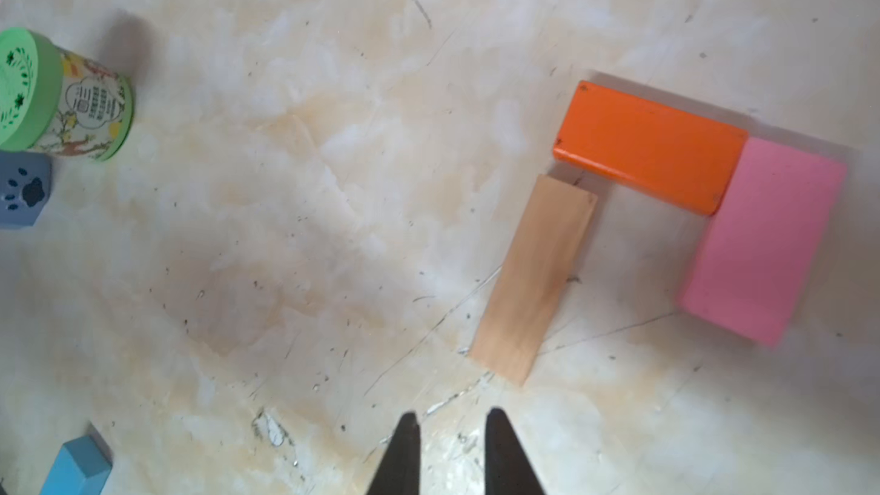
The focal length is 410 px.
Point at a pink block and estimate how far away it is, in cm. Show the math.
Location: (762, 237)
Opposite edges: (726, 327), (798, 150)
Span in the image = √((798 − 726)² + (327 − 150)²) = 191 px
Physical span ≈ 5.9 cm
Depth = focal length × physical span ÷ span in the image = 410 × 5.9 ÷ 191 = 12.7 cm
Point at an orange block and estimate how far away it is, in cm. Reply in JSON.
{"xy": [669, 151], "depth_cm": 14.6}
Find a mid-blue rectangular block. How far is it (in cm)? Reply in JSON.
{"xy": [80, 472], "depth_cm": 23.2}
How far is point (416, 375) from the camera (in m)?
0.184
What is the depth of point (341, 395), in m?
0.196
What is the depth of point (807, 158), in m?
0.131
